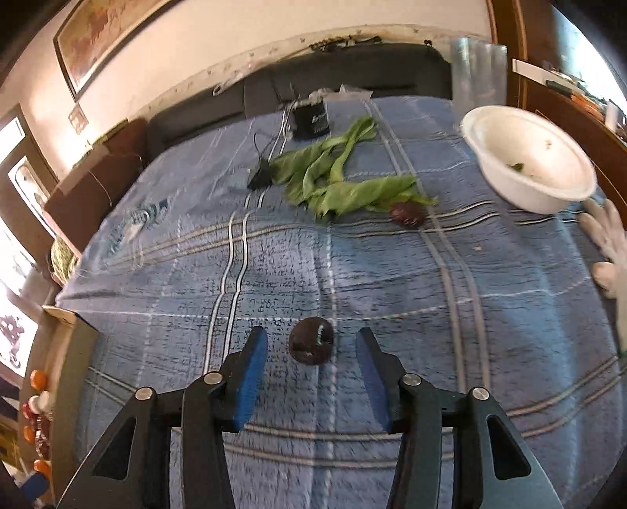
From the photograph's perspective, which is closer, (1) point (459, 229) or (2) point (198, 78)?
(1) point (459, 229)

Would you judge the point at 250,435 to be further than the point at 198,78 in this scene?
No

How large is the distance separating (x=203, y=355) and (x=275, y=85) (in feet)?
3.90

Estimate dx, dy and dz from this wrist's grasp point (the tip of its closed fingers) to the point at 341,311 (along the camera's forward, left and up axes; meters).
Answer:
(0.014, -0.018, 0.012)

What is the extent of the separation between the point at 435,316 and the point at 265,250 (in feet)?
0.42

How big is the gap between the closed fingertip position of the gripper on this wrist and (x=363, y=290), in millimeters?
42

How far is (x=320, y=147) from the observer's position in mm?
248

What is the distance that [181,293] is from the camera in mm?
184

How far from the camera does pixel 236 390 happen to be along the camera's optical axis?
6.8 centimetres

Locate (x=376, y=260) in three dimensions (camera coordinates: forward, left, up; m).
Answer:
(0.152, -0.043, 0.006)

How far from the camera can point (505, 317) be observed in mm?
100

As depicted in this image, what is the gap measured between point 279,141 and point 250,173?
109 millimetres

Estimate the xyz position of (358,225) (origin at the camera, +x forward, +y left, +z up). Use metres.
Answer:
(0.179, -0.037, 0.035)

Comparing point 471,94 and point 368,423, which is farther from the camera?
point 471,94

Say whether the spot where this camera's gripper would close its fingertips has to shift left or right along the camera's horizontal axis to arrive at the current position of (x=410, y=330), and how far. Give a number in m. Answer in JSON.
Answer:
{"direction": "right", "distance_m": 0.056}

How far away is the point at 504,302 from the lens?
4.12 inches

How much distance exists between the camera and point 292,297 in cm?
15.6

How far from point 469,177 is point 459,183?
0.061 ft

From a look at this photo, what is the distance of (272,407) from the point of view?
11.9cm

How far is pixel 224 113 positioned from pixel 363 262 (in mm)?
1272

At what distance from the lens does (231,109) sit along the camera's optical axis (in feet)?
3.22

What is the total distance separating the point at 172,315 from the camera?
0.17 metres

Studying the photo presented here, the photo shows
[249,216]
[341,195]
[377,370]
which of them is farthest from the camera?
[249,216]

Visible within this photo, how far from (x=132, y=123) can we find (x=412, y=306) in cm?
198.6

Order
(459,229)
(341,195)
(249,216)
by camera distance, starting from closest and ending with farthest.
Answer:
(459,229) < (341,195) < (249,216)

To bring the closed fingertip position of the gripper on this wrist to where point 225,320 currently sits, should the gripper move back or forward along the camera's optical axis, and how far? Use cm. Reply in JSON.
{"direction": "forward", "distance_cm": 2.9}

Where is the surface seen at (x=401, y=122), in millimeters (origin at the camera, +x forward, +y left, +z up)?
(282, -133, 214)
